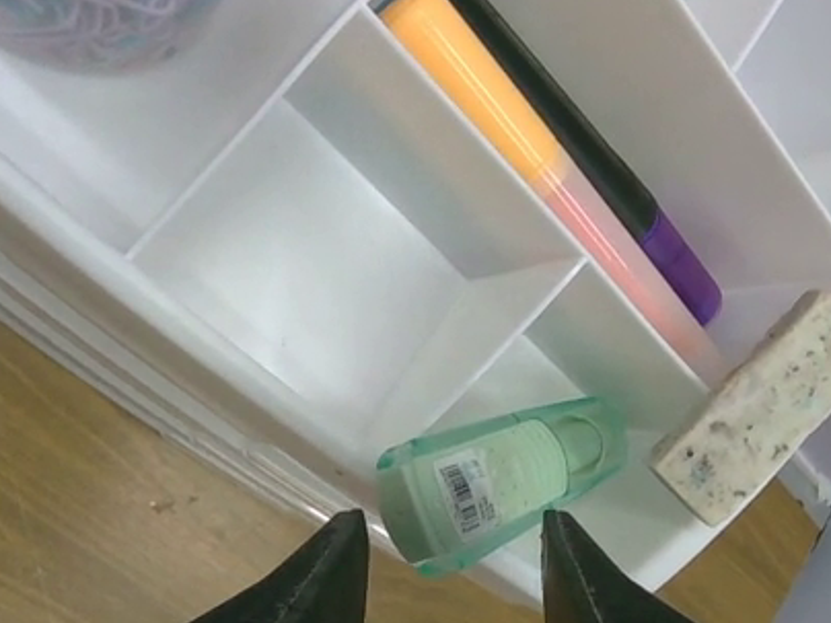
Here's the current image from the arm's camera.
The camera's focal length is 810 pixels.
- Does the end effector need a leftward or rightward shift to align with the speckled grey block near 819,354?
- Right.
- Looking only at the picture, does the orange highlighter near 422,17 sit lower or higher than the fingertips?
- Higher.
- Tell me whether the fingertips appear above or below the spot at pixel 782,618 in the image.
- Above.
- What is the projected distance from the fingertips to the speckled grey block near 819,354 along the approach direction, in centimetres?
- 3.8 cm.
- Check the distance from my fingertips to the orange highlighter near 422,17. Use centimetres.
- 9.3 cm.
